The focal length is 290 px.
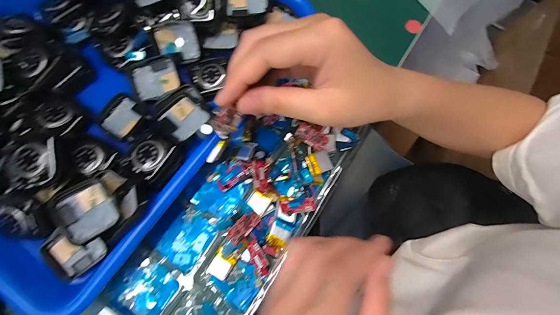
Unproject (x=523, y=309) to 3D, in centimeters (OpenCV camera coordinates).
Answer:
(15.1, 9.4, 18.2)

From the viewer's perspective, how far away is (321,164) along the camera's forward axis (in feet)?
0.841

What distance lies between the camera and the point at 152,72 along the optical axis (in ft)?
0.868

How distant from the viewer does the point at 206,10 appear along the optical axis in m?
0.262

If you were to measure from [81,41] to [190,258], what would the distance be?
0.216 meters

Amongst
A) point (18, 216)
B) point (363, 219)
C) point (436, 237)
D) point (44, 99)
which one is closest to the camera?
point (18, 216)

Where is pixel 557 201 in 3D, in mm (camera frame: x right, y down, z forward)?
(230, 36, 237)

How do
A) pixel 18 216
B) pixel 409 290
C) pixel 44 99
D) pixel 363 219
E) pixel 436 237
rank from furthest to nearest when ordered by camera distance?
pixel 363 219 > pixel 436 237 > pixel 409 290 > pixel 44 99 > pixel 18 216

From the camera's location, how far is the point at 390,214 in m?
0.371

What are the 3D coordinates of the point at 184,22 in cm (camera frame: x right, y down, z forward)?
(-8.3, -11.8, 25.3)

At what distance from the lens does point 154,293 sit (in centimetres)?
24.6

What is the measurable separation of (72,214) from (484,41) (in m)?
0.889

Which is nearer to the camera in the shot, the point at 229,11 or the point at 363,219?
the point at 229,11

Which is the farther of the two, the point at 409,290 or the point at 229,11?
the point at 409,290

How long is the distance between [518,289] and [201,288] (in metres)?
0.228

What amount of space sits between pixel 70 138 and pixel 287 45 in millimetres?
195

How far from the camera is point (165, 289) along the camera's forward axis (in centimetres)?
24.8

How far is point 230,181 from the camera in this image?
0.836 feet

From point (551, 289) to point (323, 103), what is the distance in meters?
0.179

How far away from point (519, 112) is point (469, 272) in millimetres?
157

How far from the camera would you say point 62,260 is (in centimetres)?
23.3

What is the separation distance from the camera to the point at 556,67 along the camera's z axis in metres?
0.734
